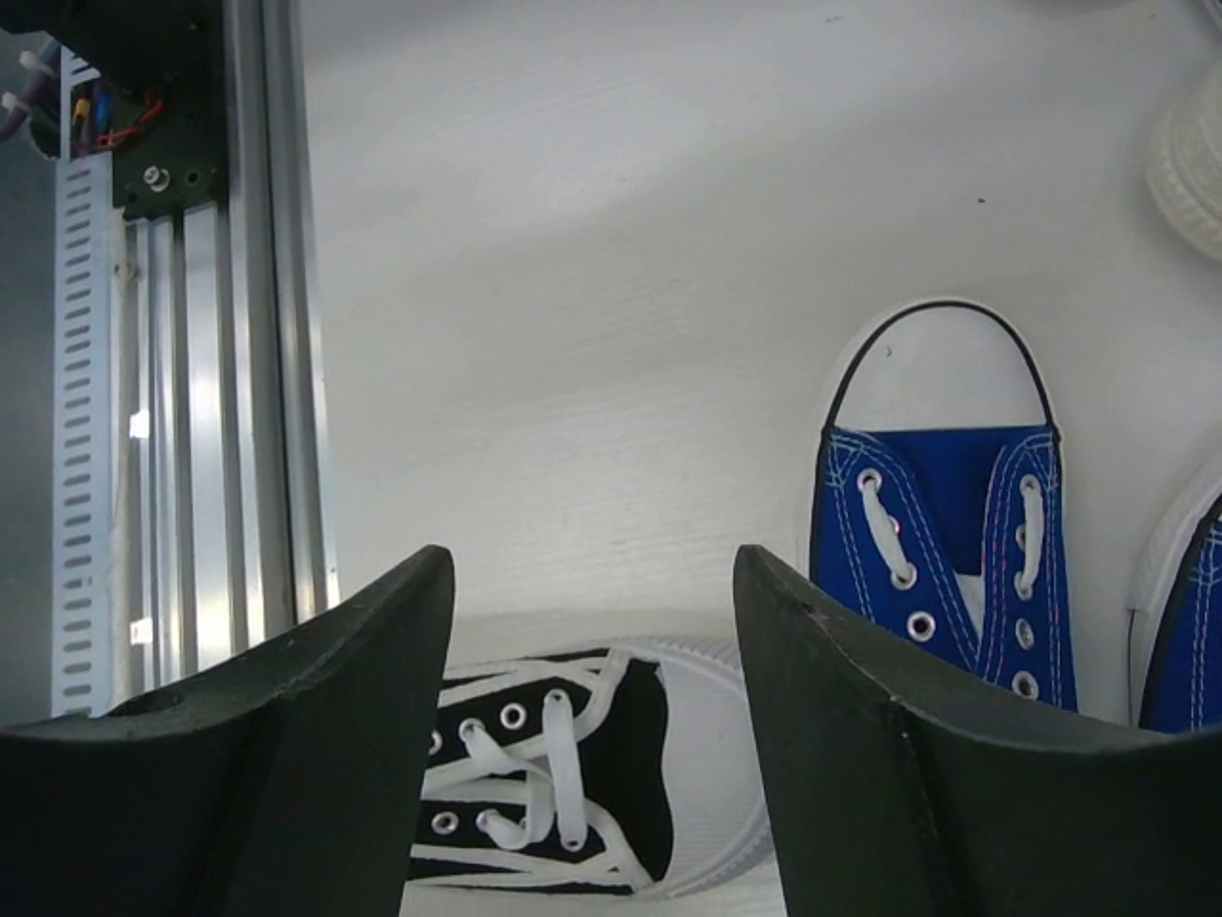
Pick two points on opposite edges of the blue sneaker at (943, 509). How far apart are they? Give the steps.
True size ≈ 8.1 cm
Endpoints: (812, 518), (1059, 502)
Size in the image = √((1059 - 812)² + (518 - 502)²) = 248 px
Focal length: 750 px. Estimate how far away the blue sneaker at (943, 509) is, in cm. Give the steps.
Distance from the camera = focal length · true size / size in the image = 750 · 8.1 / 248 = 24.5 cm
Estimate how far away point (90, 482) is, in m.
0.397
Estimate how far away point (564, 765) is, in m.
0.247
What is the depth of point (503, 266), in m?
0.358
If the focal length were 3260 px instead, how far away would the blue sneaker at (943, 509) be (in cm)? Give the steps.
Distance from the camera = focal length · true size / size in the image = 3260 · 8.1 / 248 = 106.5 cm
